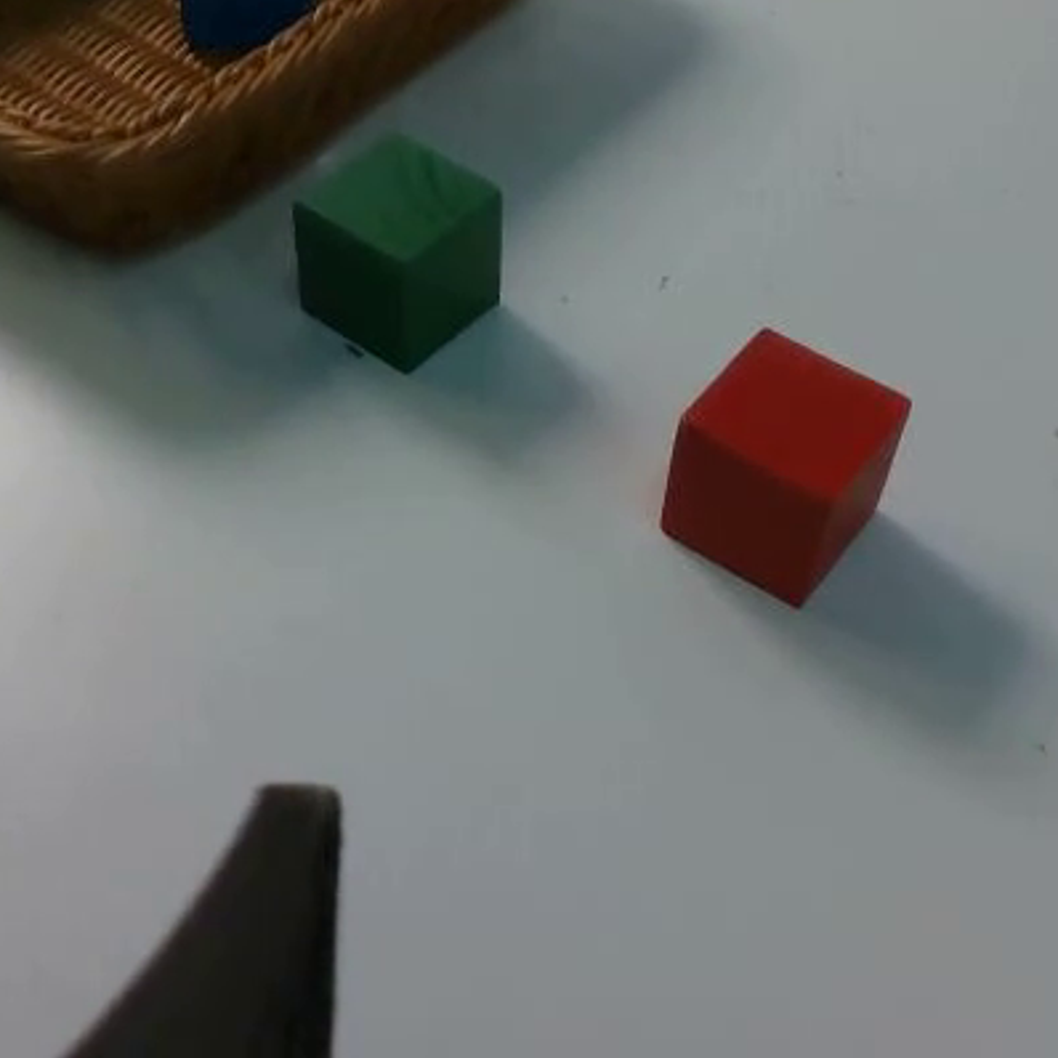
left or right: which way should the basket at (59, 158) move to be centred horizontally in the shot? Right
Is a gripper opening of 4.2 cm too small to fit around the green cube at (400, 248)? Yes
Relative to the green cube at (400, 248), which way is the basket at (59, 158) in the photo: right or left? Left
